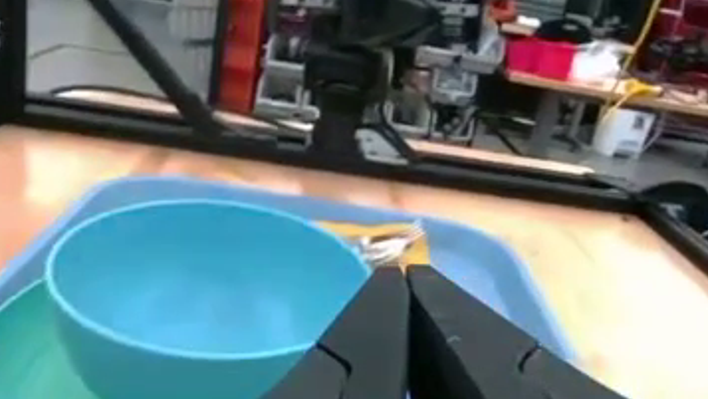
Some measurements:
**Question:** is the surface at (528, 346) nearer to camera compared to the surface at (318, 139)
**Answer:** yes

**Question:** Estimate the camera's range to the surface at (159, 394).
**Answer:** 9.4 inches

**Question:** Compute the norm of the vector from the surface at (528, 346) to the surface at (318, 139).
**Answer:** 24.8 inches

**Question:** Depth of the surface at (26, 193) from the viewer?
**Answer:** 20.6 inches

**Question:** Which is closest to the camera between the surface at (0, 165) and the surface at (367, 100)?
**Answer:** the surface at (0, 165)

**Question:** Guess how far the surface at (423, 90) is from the lens.
**Answer:** 90.6 inches

**Question:** what is distance between the surface at (0, 165) and the surface at (159, 394)
**Answer:** 16.7 inches

**Question:** Not the pixel distance, the real one: how far is the surface at (26, 193) from the surface at (423, 90)?
**Answer:** 74.6 inches

